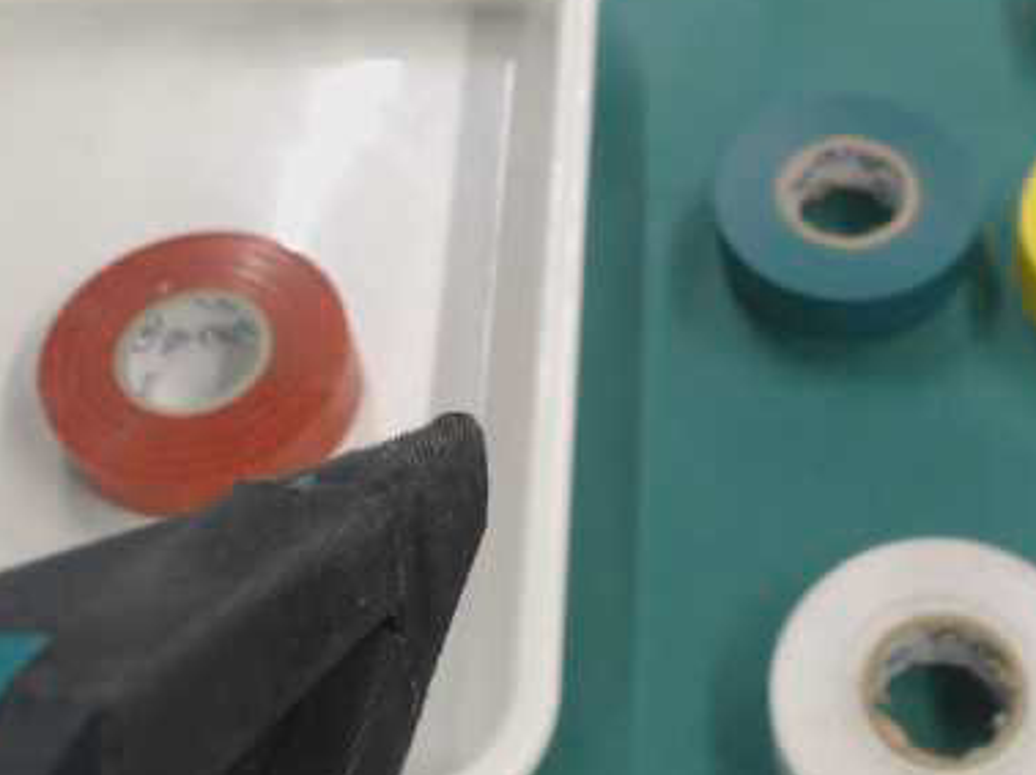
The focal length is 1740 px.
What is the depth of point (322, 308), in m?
0.437
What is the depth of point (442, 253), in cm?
47.5
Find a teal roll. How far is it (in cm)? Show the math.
Pixel: (848, 198)
Edges: (716, 216), (979, 216)
Apparent span = 979 - 716 = 263 px
Real span ≈ 6.9 cm
Distance from the camera = focal length · real span / apparent span = 1740 · 6.9 / 263 = 45.7 cm
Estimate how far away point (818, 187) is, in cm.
47.9
